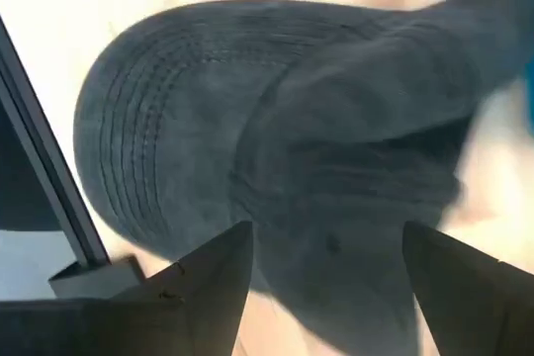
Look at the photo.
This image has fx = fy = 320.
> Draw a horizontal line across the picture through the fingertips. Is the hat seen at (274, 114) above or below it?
In the picture, the hat seen at (274, 114) is above the fingertips.
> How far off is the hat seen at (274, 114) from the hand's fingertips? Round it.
I estimate 0.06 m.
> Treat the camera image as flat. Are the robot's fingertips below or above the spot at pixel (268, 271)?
The robot's fingertips appear above the spot at pixel (268, 271) in the camera image.
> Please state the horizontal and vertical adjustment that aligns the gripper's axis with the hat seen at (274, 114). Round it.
Shift 0.02 m to the left and 0.03 m up.
